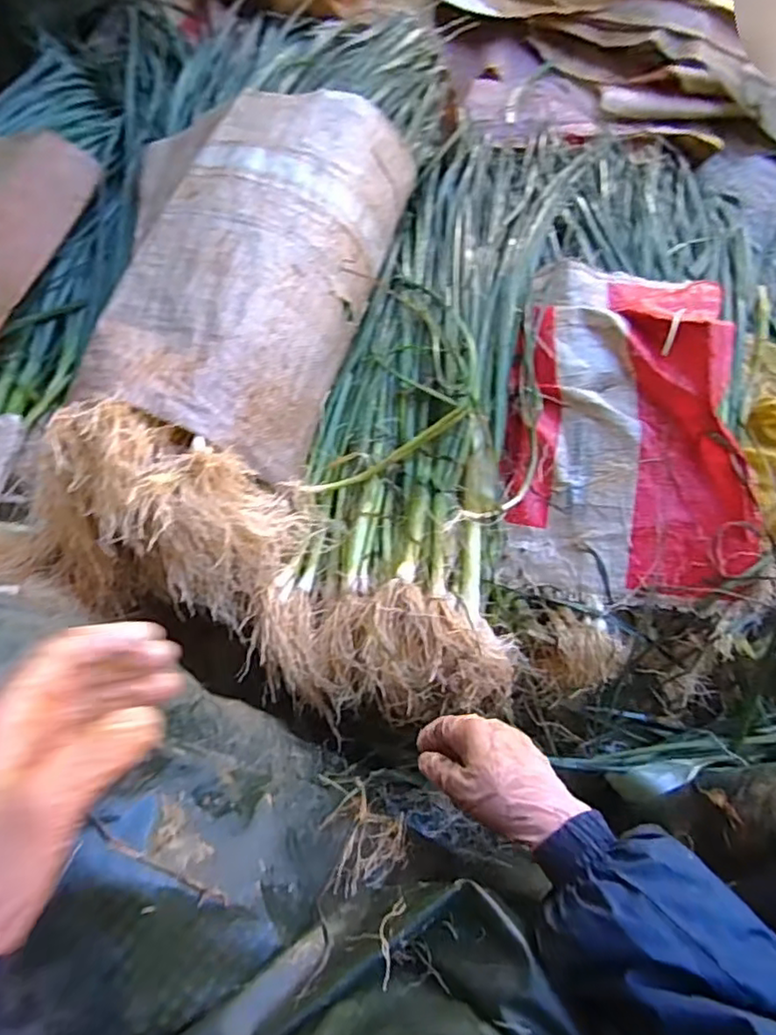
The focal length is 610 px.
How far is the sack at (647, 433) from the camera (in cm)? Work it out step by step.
Edges: (579, 262), (579, 601)
Physical size ≈ 35.2 cm
Size in the image = 601 − 262 = 339 px
Depth = focal length × physical size / size in the image = 610 × 35.2 / 339 = 63.3 cm
